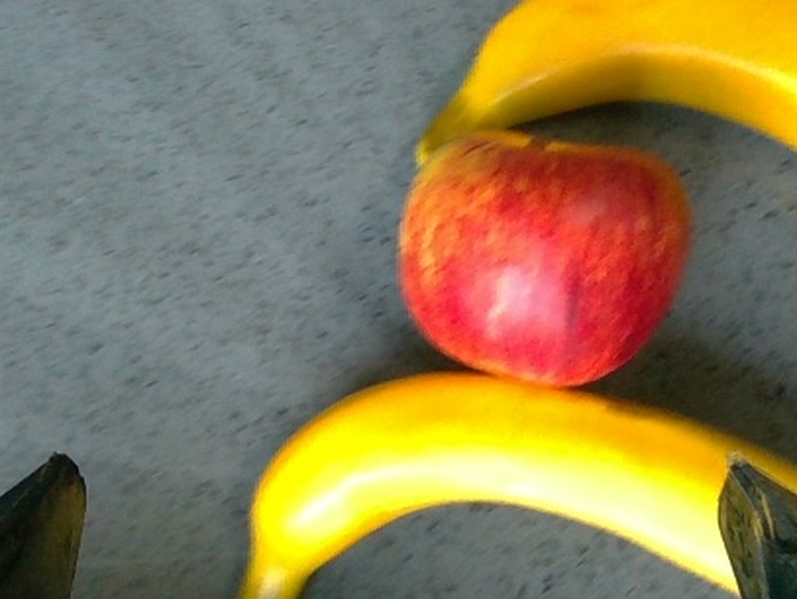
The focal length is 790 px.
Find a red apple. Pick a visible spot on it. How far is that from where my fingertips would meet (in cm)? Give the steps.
Where the fingertips would meet: at (392, 485), depth ≈ 10.2 cm
Red apple: at (544, 248), depth ≈ 18.3 cm
Forward = object depth − fingertip depth = 18.3 − 10.2 = 8.1 cm
Right of the fingertips ≈ 4.3 cm
Down from the fingertips ≈ -3.8 cm
Distance = √(forward² + right² + down²) = √(8.1² + 4.3² + (-3.8)²) = 9.9 cm
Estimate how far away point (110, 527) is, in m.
0.277
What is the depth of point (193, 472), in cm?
27.3
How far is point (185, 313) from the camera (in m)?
0.290
